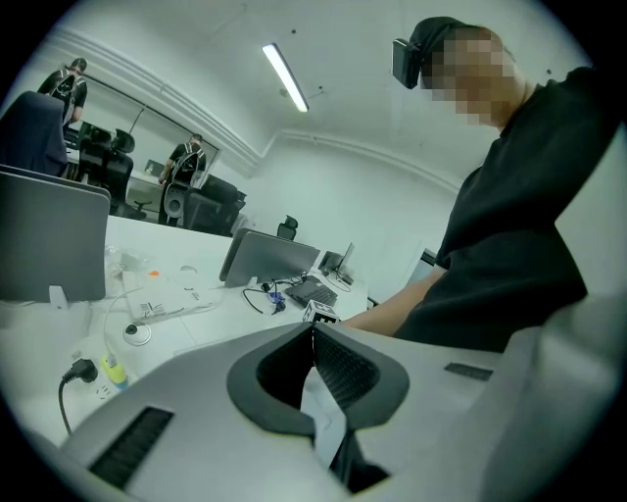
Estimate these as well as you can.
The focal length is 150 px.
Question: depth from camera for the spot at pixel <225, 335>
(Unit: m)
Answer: 0.34

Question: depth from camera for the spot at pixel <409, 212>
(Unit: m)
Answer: 2.22

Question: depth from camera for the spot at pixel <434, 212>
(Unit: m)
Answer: 2.07

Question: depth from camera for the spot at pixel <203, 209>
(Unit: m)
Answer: 0.98

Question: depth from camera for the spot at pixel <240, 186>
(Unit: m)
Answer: 3.38

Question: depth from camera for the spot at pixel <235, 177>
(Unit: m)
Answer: 3.17

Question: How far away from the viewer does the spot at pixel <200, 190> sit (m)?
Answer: 0.91

